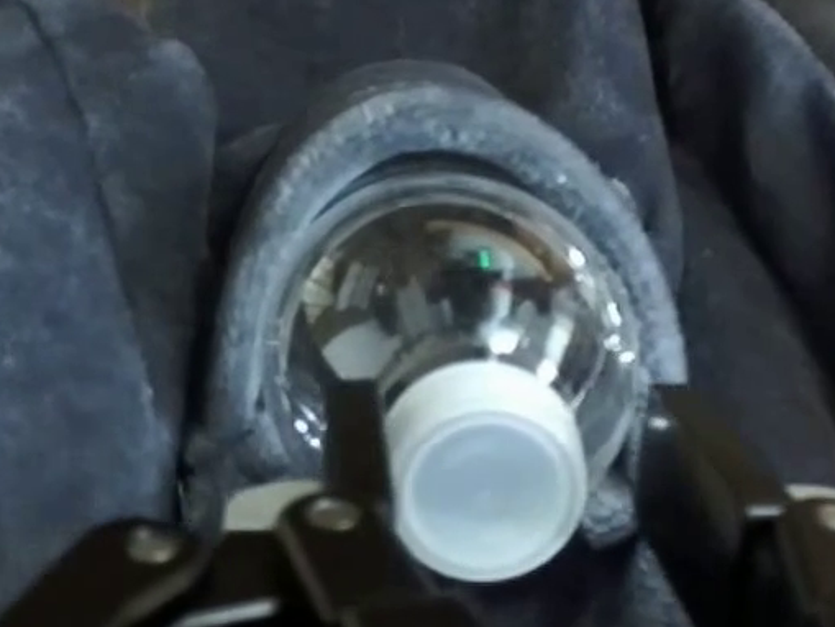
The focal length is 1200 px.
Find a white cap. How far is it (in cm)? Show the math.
Location: (488, 453)
Opposite edges: (476, 360), (499, 580)
Apparent size = √((499 - 476)² + (580 - 360)²) = 221 px
Real size ≈ 3.0 cm
Distance = focal length · real size / apparent size = 1200 · 3.0 / 221 = 16.3 cm
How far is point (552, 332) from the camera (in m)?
0.189
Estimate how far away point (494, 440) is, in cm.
15.6
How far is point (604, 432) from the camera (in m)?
0.193
